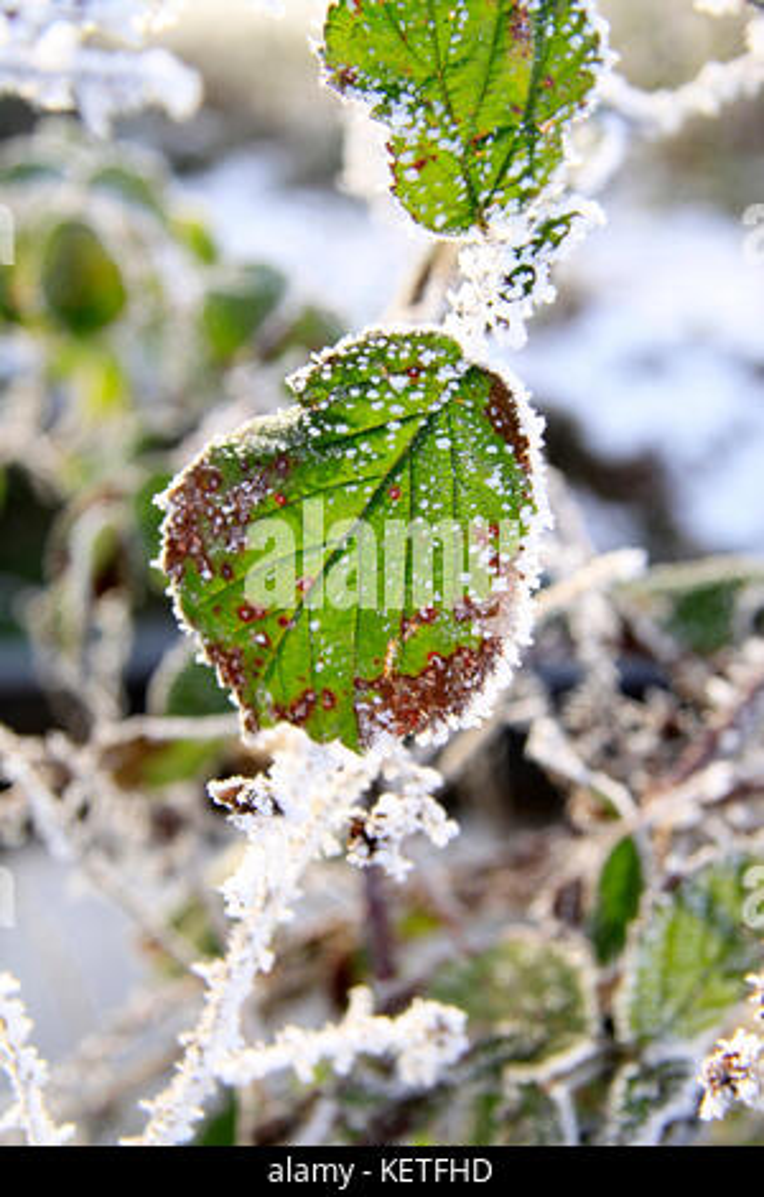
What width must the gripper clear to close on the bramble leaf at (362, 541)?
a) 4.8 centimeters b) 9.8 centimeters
a) 4.8 centimeters
